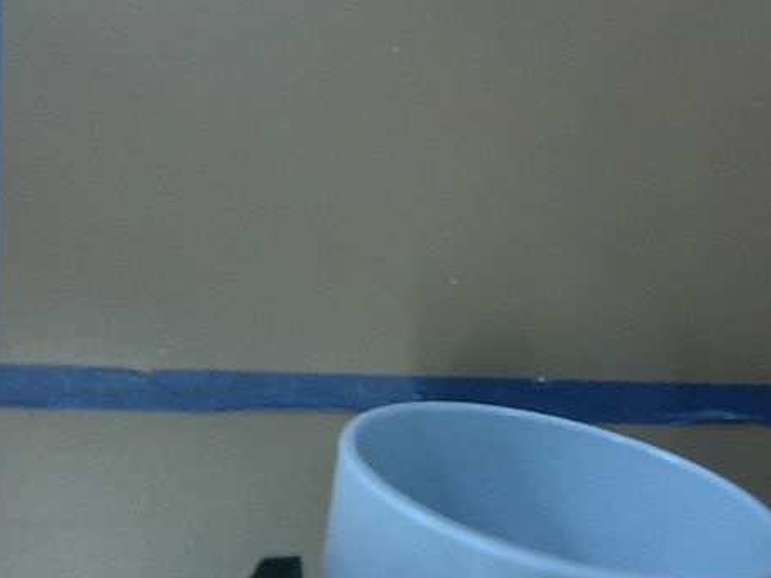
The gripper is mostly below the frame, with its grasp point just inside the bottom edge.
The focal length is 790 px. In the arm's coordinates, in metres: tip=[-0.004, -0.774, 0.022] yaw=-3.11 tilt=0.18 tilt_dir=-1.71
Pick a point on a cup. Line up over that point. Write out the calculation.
Cup: pixel (516, 550)
Going straight down, the gripper lands at: (542, 569)
Offset right in the picture ≈ -0.008 m
Offset up in the picture ≈ 0.015 m
Picture right, in the arm's axes = (cos(yaw), sin(yaw)) = (cos(-3.11), sin(-3.11)) = (-1.000, -0.032)
Picture up, in the arm's axes = (-sin(yaw), cos(yaw)) = (0.032, -1.000)
Move = offset right · picture right + offset up · picture up = -0.008 · (-1.000, -0.032) + 0.015 · (0.032, -1.000) = (0.008, -0.015) m
Goal = tip + move = (-0.004, -0.774) + (0.008, -0.015) = (0.004, -0.789) m
Distance to move = √(0.008² + (-0.015)²) = 0.017 m
Lined up before the move (within 0.02 m)? 0.017 < 0.02, so yes
